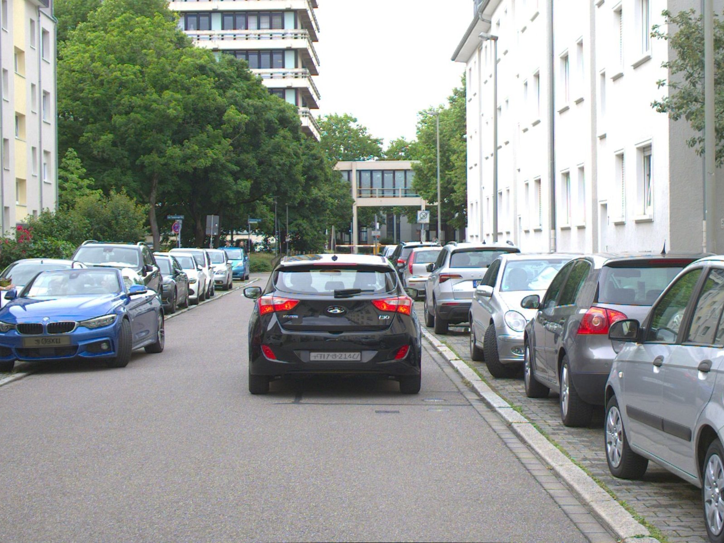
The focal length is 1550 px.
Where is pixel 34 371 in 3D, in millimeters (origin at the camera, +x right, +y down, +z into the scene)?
(-4288, 1301, 20378)

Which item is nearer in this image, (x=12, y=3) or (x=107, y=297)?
(x=107, y=297)

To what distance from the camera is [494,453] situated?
11.5m

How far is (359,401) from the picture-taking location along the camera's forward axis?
50.5 feet

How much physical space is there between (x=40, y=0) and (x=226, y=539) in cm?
6144

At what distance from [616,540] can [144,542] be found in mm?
2477

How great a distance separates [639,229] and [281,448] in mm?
21530

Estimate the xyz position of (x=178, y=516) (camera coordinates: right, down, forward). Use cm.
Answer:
(-104, 138, 884)

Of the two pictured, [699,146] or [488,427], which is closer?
[488,427]

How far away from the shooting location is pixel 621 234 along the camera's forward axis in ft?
119

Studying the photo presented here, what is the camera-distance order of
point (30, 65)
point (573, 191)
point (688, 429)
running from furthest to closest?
point (30, 65) > point (573, 191) > point (688, 429)

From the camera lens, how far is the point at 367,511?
911 cm

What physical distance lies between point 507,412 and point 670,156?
1544cm

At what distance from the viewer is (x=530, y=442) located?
12375 millimetres

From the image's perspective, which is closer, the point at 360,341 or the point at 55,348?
the point at 360,341

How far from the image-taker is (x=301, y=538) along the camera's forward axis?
26.8ft

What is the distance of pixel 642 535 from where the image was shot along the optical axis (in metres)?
8.14

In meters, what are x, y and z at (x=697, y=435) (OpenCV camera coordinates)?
(1.74, 0.85, 8.01)

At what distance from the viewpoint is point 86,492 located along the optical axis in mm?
9770

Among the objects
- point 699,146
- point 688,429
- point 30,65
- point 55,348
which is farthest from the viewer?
point 30,65

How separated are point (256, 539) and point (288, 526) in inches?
16.8

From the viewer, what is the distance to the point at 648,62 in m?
30.7

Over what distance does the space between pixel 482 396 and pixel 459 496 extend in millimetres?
6618
